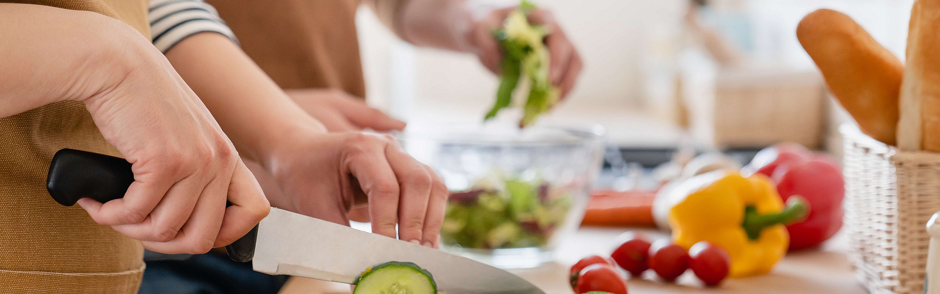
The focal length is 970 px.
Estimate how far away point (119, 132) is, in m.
0.432
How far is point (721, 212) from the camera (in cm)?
79.6
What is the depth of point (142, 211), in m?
0.445
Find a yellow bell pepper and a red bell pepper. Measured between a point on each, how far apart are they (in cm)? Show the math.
Yellow bell pepper: at (736, 219), depth ≈ 79.9 cm
Red bell pepper: at (808, 185), depth ≈ 84.9 cm
Difference in the image plane ≈ 8.0 cm
Depth difference = 84.9 - 79.9 = 5.0 cm
Straight-line distance = √(difference in the image plane² + depth difference²) = √(8.0² + 5.0²) = 9.4 cm
